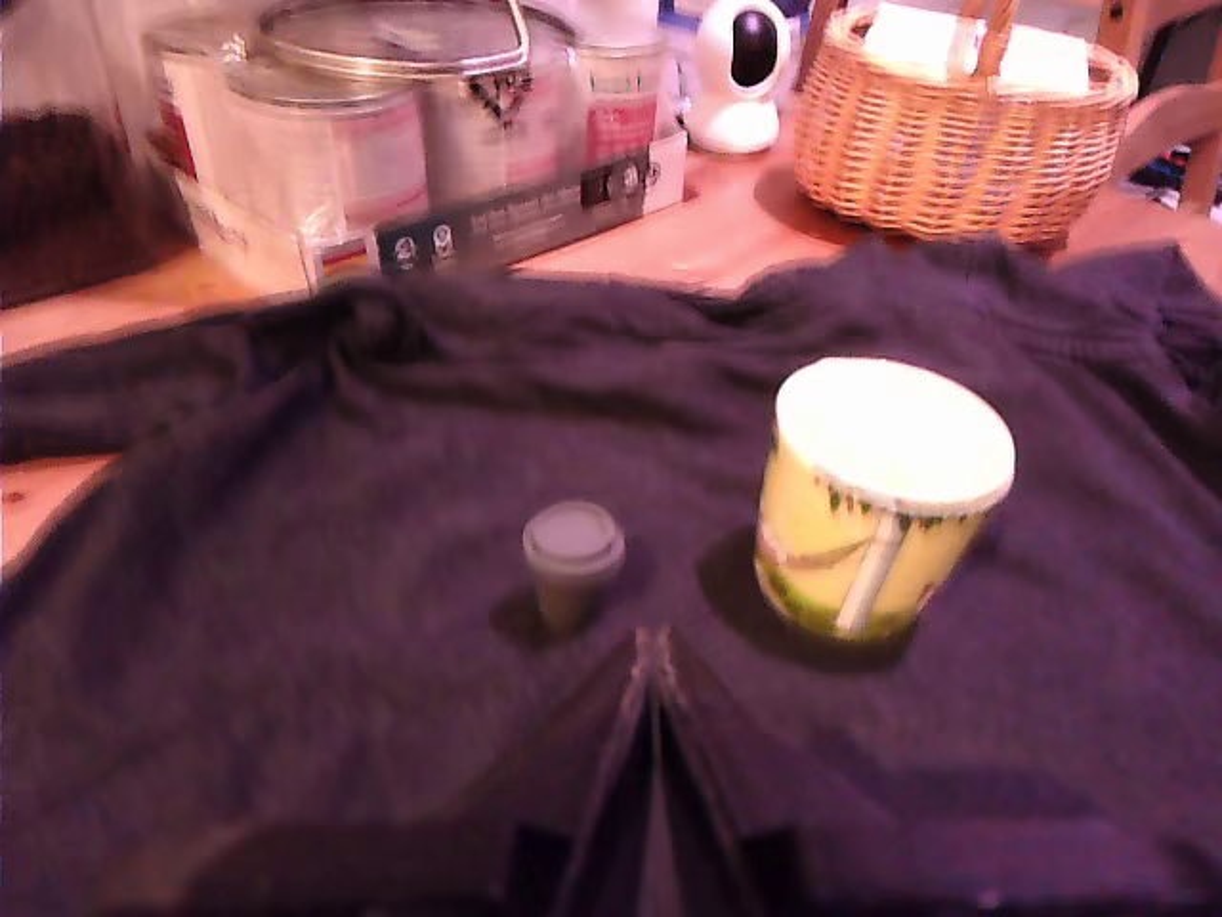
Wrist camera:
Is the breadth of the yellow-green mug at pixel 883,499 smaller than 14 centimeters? Yes
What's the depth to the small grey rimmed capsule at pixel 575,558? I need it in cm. ~29.9 centimeters
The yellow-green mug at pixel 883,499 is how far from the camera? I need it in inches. ~11.0 inches
